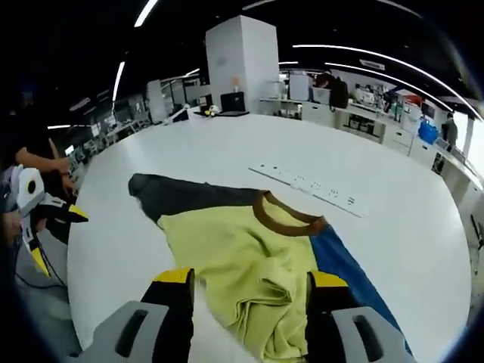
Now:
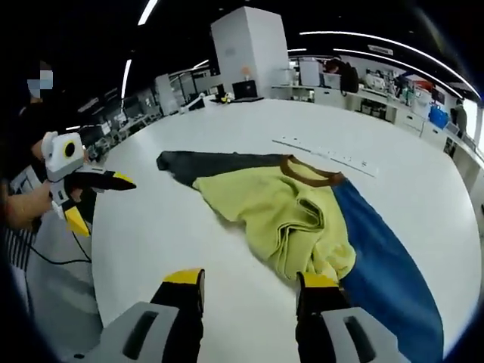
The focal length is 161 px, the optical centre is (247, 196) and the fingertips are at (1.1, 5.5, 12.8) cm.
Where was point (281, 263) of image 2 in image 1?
[240, 336]
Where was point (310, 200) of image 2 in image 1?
[273, 280]
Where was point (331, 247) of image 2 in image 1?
[297, 325]
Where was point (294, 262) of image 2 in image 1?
[254, 339]
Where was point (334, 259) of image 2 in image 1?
[299, 338]
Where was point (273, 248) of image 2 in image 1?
[232, 319]
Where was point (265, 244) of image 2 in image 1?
[225, 311]
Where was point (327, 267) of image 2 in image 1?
[287, 349]
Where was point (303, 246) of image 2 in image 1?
[264, 323]
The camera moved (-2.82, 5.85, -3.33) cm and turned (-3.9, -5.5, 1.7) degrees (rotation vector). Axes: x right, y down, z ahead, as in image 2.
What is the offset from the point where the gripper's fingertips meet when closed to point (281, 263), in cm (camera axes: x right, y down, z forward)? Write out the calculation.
In image 1: (240, 336)
Lens distortion: too large to triangulate
Estimated depth ≈ 16.0 cm
Right of the camera ≈ 3.7 cm
Down from the camera ≈ 7.2 cm
Offset = (right, down, depth) - fingertips = (3.7, 7.2, 16.0) - (1.1, 5.5, 12.8) = (2.6, 1.7, 3.2) cm
Is that point where the fingertips would close? no
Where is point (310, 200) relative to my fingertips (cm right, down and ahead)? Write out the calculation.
In image 1: (273, 280)
Lens distortion: too large to triangulate
Estimated depth ≈ 16.3 cm
Right of the camera ≈ 6.8 cm
Down from the camera ≈ 0.4 cm
Offset = (right, down, depth) - fingertips = (6.8, 0.4, 16.3) - (1.1, 5.5, 12.8) = (5.7, -5.1, 3.5) cm
Is that point where the fingertips would close? no
